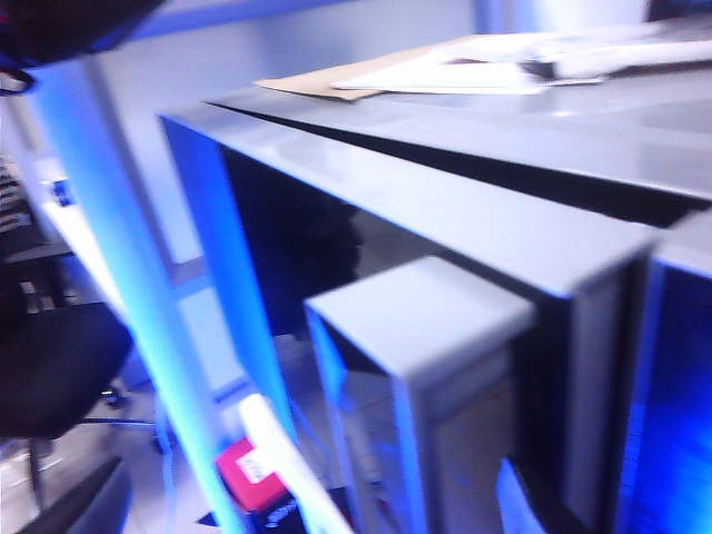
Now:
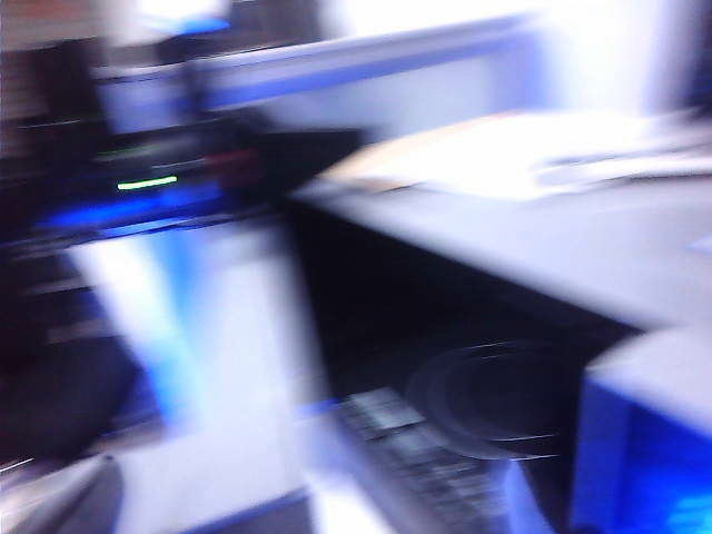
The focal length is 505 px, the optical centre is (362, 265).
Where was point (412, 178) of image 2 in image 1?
[392, 83]
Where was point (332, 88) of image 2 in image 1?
[305, 14]
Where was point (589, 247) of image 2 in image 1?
[611, 129]
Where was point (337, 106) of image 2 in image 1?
[313, 35]
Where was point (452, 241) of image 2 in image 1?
[439, 138]
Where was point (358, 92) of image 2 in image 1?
[336, 20]
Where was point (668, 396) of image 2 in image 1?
out of view
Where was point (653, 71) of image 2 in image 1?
out of view
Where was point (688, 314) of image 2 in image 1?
out of view
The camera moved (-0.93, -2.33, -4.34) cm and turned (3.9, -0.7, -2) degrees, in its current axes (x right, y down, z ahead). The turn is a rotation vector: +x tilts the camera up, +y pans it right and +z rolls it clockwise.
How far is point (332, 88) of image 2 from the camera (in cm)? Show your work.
Match in image 1: (305, 14)
Lens distortion: small
Without the rotation = (305, 14) rotated by (-3.9, 0.7, 2) degrees = (321, 54)
Shift in y = 54 − 88 = -34 px
Pixels from centre = 54 − 265 = -211 px
Depth = (focal length × move down − pixels from centre × move ahead) / shift = (505 × (-2.33) − (-211) × (-4.34)) / (-34) = (-1176.65 − 915.74) / (-34) = -2092.39 / (-34) = 61.5 cm
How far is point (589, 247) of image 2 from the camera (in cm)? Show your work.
Match in image 1: (611, 129)
Lens distortion: small
Without the rotation = (611, 129) rotated by (-3.9, 0.7, 2) degrees = (619, 173)
Shift in y = 173 − 247 = -74 px
Pixels from centre = 173 − 265 = -92 px
Depth = (focal length × move down − pixels from centre × move ahead) / shift = (505 × (-2.33) − (-92) × (-4.34)) / (-74) = (-1176.65 − 399.28) / (-74) = -1575.93 / (-74) = 21.3 cm
